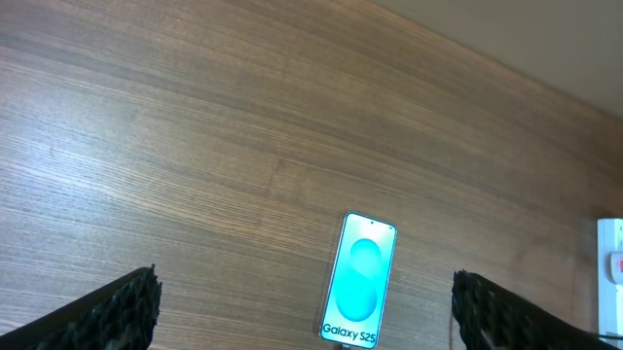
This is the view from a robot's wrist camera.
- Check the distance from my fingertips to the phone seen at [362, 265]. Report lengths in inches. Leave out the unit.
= 11.7
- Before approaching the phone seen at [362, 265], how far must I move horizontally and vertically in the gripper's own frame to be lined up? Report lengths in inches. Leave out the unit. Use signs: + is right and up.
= 2.4, -7.5
